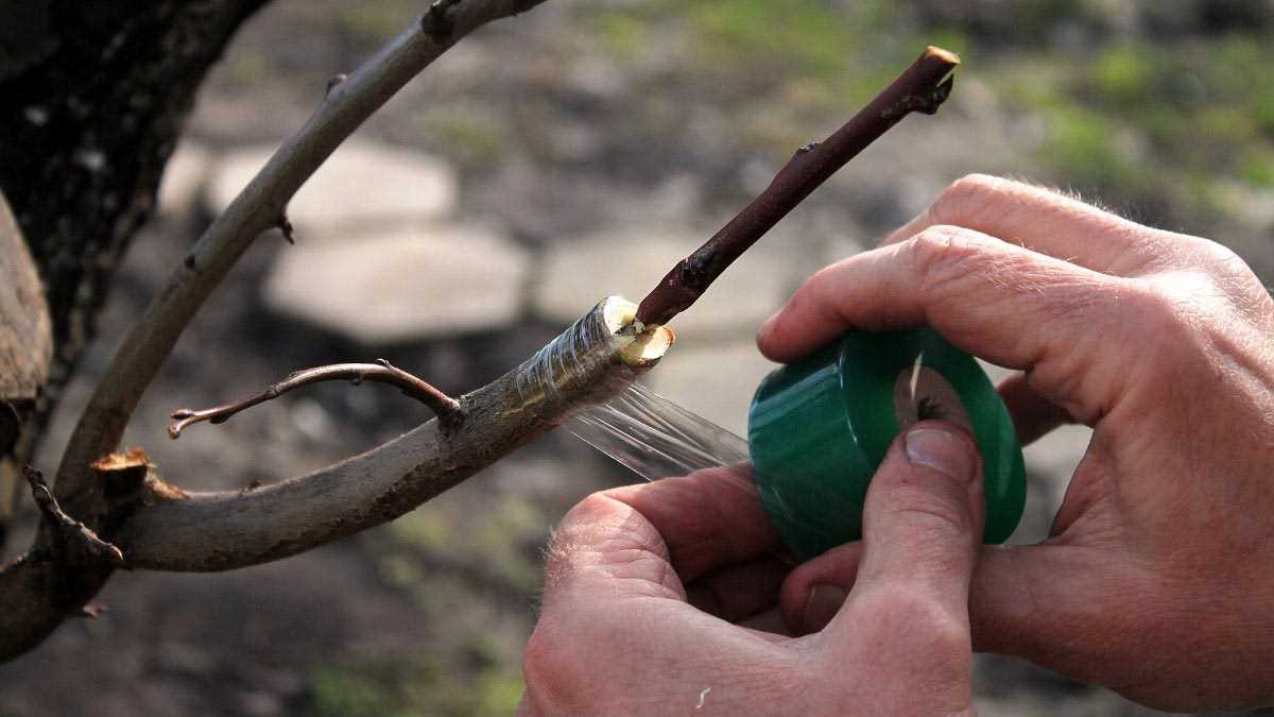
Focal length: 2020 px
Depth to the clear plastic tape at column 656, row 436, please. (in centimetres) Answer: I'd estimate 53.4 cm.
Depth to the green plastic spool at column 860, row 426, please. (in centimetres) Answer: I'd estimate 51.2 cm.
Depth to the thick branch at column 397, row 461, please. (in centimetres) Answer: I'd estimate 48.4 cm.
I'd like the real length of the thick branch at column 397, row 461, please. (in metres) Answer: Around 0.139 m, longest side.
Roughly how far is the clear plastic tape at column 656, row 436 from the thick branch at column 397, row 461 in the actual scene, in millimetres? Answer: Around 80 mm, point to point.
